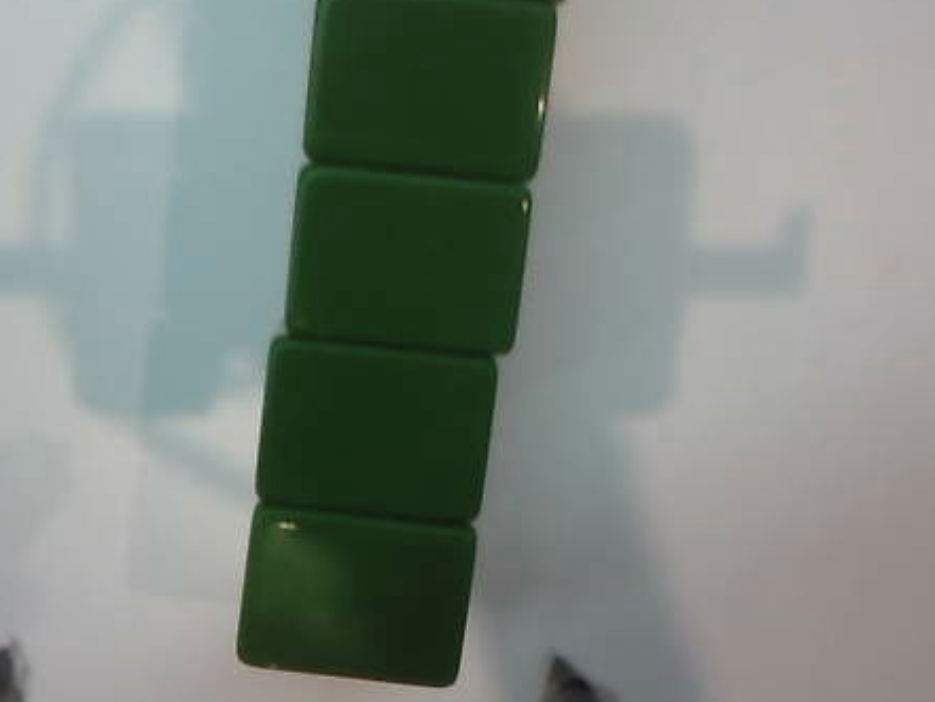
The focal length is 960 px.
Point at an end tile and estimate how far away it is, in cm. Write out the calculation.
Position in the image: (357, 594)
Edges: (245, 584), (466, 609)
Size in the image = √((466 - 245)² + (609 - 584)²) = 222 px
Physical size ≈ 4.3 cm
Distance = focal length · physical size / size in the image = 960 · 4.3 / 222 = 18.6 cm
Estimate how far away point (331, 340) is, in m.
0.180
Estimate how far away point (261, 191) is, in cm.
22.0
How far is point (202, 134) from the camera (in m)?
0.219
